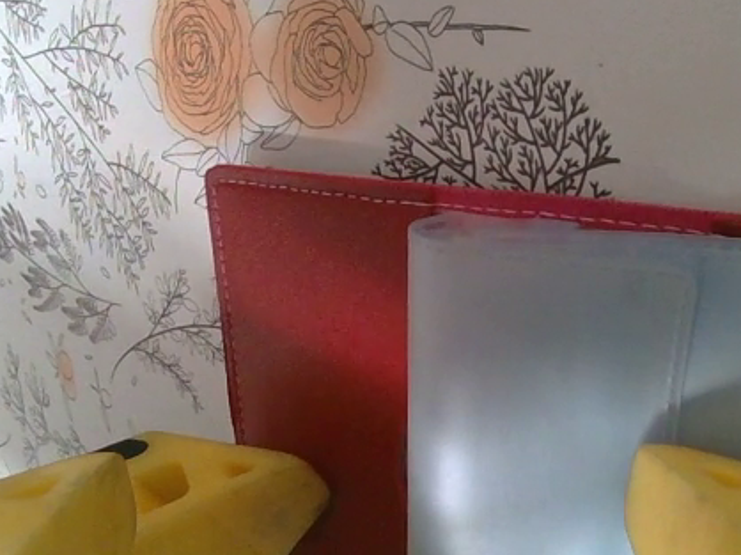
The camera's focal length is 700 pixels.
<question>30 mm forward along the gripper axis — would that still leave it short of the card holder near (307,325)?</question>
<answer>Yes.</answer>
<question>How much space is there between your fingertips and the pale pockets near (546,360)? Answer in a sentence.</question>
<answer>The gap from the gripper tips to the pale pockets near (546,360) is around 28 mm.</answer>
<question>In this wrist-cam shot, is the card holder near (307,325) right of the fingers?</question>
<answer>No.</answer>
